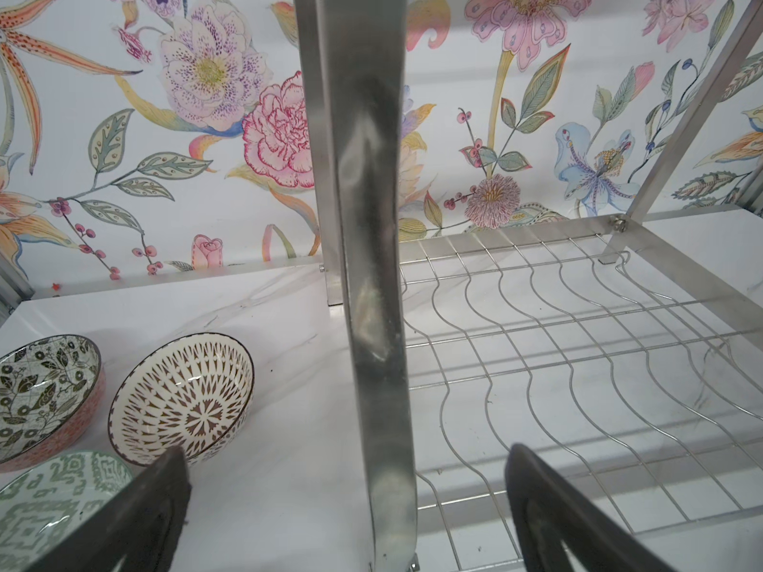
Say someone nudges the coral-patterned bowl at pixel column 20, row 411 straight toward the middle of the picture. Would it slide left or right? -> right
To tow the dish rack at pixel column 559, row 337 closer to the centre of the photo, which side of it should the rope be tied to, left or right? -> left
